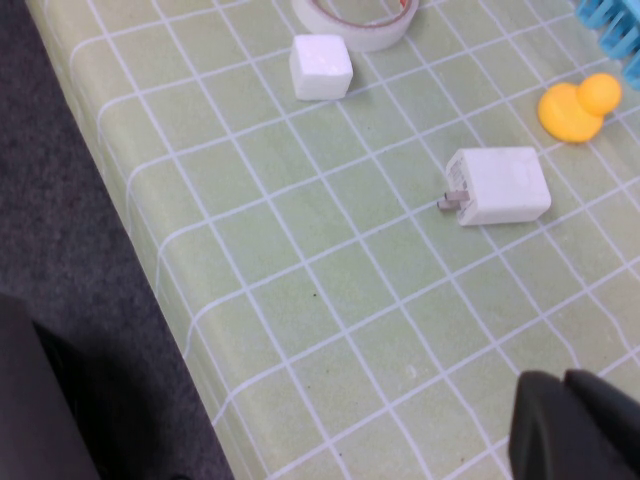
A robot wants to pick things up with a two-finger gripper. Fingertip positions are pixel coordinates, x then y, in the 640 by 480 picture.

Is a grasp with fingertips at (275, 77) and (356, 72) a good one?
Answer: Yes

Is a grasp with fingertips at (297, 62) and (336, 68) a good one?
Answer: No

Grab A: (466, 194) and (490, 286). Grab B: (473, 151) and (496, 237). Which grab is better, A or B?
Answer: B

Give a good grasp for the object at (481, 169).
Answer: [[476, 147], [520, 242]]

